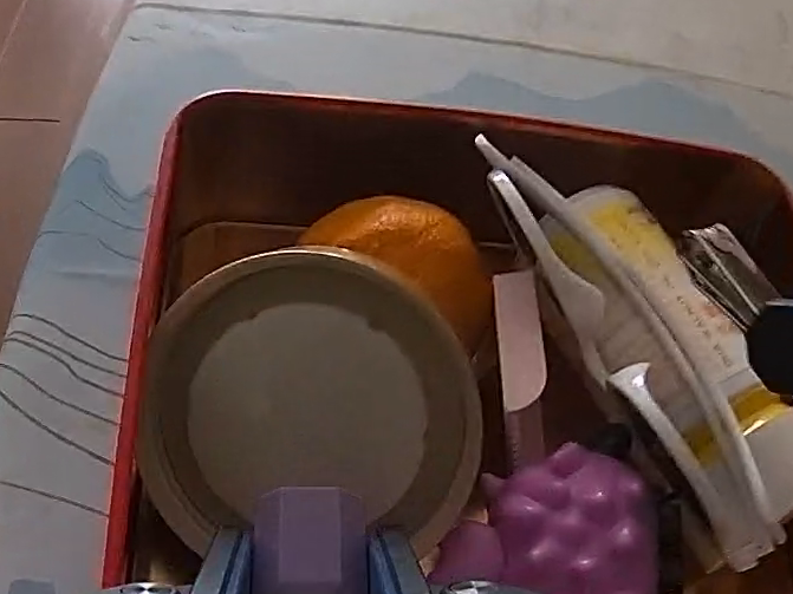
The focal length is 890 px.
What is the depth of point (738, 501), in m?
0.19
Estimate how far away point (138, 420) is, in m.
0.18
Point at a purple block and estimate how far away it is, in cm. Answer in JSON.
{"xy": [306, 533], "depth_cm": 15.3}
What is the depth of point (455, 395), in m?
0.18
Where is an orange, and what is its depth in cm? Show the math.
Position in the image: (418, 240)
Edge pixels: (341, 206), (491, 304)
Size in the image = √((491 − 341)² + (304 − 206)²) = 179 px
True size ≈ 4.4 cm
Distance = focal length × true size ÷ size in the image = 890 × 4.4 ÷ 179 = 21.9 cm
